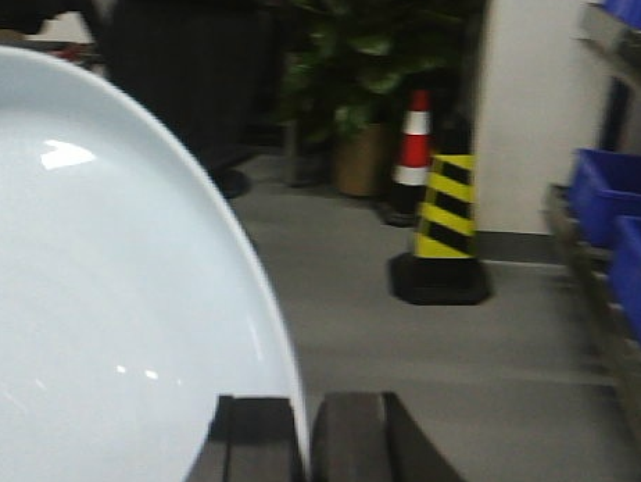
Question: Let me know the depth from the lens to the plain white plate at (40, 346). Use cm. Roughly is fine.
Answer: About 17 cm

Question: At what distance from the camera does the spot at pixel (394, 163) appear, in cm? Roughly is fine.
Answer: About 274 cm

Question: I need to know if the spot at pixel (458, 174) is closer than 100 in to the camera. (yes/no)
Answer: Yes

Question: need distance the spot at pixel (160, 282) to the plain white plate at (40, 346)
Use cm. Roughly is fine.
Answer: About 4 cm

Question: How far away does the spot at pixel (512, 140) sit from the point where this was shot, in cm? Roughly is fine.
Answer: About 221 cm

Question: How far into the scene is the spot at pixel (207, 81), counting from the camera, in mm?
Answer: About 1609 mm

